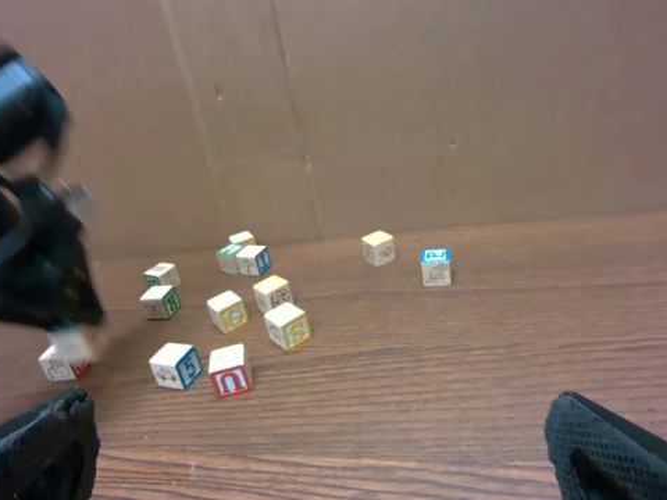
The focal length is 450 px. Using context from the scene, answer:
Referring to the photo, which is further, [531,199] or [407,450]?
[531,199]

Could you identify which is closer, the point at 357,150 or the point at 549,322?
the point at 549,322

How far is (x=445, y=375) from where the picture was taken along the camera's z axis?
0.362m

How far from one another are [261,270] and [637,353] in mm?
408

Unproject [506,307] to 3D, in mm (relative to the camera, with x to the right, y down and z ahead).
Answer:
(166, 55, 432)

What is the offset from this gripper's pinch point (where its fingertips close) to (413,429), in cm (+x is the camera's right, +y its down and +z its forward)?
(5.7, 9.3, 22.5)

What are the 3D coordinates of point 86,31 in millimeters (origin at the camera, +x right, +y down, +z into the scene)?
(-327, -290, 590)

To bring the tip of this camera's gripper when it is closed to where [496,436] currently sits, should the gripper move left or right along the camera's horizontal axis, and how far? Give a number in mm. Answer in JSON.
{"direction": "right", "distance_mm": 110}

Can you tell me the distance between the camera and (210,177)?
653 mm

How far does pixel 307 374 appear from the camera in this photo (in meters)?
0.394

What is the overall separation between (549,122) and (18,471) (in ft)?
1.934

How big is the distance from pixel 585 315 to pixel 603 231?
7.27 inches

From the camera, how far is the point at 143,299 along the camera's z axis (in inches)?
20.51

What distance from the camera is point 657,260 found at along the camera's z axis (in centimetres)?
45.7

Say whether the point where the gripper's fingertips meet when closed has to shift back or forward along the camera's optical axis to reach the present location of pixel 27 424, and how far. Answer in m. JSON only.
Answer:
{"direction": "back", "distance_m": 0.021}

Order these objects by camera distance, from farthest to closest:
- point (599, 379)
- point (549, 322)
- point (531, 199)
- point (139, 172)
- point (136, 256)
1. point (136, 256)
2. point (139, 172)
3. point (531, 199)
4. point (549, 322)
5. point (599, 379)

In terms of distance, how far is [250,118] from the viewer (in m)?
0.602

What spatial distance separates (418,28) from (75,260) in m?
0.433

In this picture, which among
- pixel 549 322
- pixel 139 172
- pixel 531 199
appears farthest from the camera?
pixel 139 172

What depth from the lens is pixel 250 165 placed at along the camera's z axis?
24.91 inches

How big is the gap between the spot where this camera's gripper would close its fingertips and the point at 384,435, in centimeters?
24.8

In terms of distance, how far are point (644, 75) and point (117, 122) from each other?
672mm

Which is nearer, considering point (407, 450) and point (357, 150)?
point (407, 450)

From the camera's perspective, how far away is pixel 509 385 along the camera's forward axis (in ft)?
1.118

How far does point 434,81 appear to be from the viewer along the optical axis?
0.540 metres

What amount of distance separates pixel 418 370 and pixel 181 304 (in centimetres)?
31.5

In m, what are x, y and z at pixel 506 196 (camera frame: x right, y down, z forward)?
(0.225, -0.070, 0.587)
